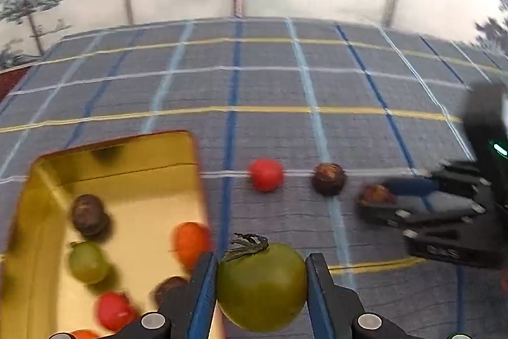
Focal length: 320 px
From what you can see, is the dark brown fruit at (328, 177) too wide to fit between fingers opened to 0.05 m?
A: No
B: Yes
A
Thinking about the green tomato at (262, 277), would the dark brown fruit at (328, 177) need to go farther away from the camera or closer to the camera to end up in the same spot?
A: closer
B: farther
A
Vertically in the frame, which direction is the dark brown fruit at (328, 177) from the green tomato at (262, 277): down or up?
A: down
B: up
B
